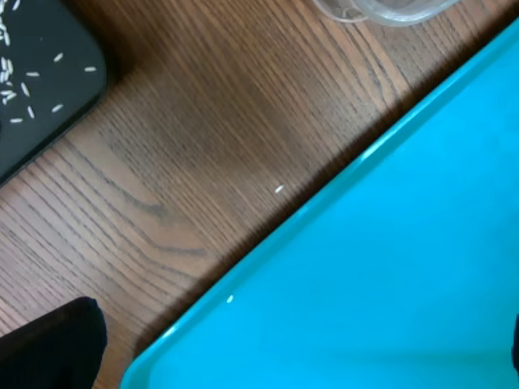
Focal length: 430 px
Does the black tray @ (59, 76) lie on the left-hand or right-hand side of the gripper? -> Left
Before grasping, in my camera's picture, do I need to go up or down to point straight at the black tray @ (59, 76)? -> Up
